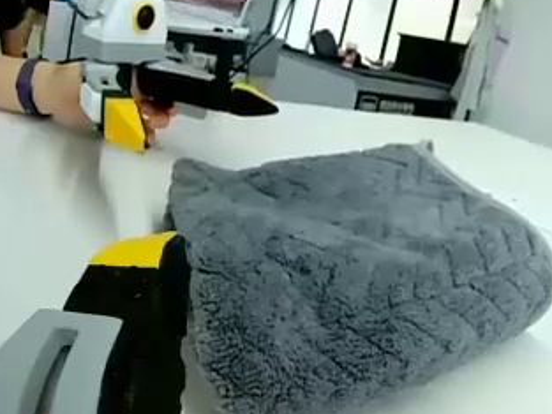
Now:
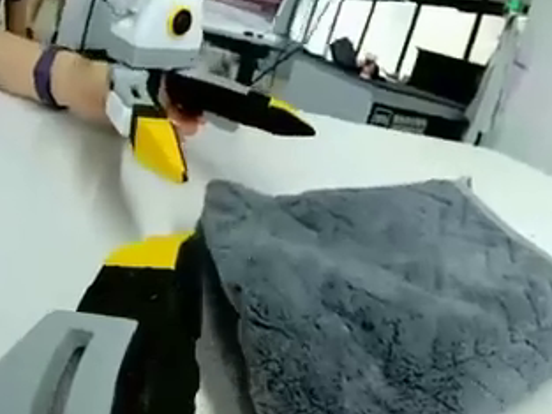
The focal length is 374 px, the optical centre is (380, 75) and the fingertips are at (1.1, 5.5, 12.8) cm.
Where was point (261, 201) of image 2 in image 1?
[223, 175]
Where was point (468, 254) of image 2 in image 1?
[420, 209]
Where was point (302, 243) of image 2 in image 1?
[257, 207]
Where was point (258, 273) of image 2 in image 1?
[207, 229]
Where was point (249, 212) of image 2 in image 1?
[211, 184]
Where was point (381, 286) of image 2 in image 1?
[325, 237]
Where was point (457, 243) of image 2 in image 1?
[411, 200]
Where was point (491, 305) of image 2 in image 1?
[436, 253]
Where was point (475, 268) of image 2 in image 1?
[426, 222]
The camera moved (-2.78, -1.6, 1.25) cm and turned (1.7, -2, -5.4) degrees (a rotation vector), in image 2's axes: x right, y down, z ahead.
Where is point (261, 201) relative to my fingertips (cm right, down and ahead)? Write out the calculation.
Match in image 1: (223, 175)
Lens distortion: too large to triangulate
Depth by eye ≈ 20.9 cm
Right of the camera ≈ -7.2 cm
Down from the camera ≈ 7.6 cm
Offset = (right, down, depth) - fingertips = (-7.2, 7.6, 20.9) - (1.1, 5.5, 12.8) = (-8.3, 2.1, 8.1) cm
Between the fingers? no
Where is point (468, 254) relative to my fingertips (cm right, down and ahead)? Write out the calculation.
Match in image 1: (420, 209)
Lens distortion: too large to triangulate
Depth by eye ≈ 19.4 cm
Right of the camera ≈ 5.1 cm
Down from the camera ≈ 10.4 cm
Offset = (right, down, depth) - fingertips = (5.1, 10.4, 19.4) - (1.1, 5.5, 12.8) = (4.0, 4.9, 6.6) cm
Between the fingers? no
